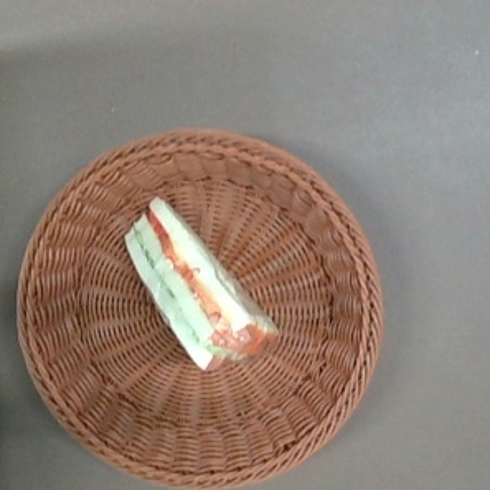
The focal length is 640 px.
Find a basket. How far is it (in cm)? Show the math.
Position in the image: (73, 363)
Edge pixels: (17, 310), (381, 310)
Apparent span = 381 - 17 = 364 px
True span ≈ 29.3 cm
Depth = focal length · true span / apparent span = 640 · 29.3 / 364 = 51.5 cm
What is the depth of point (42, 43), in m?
0.534
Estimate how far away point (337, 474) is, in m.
0.588
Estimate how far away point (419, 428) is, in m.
0.579
